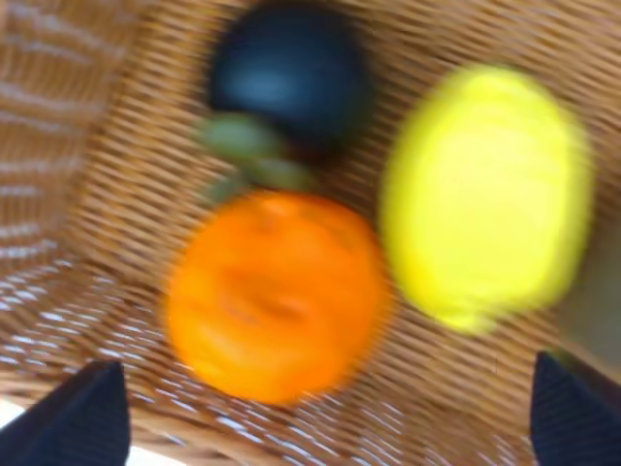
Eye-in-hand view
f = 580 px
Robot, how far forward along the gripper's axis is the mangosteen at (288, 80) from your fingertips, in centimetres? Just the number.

9.6

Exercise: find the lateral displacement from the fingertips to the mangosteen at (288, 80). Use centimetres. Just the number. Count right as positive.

-1.1

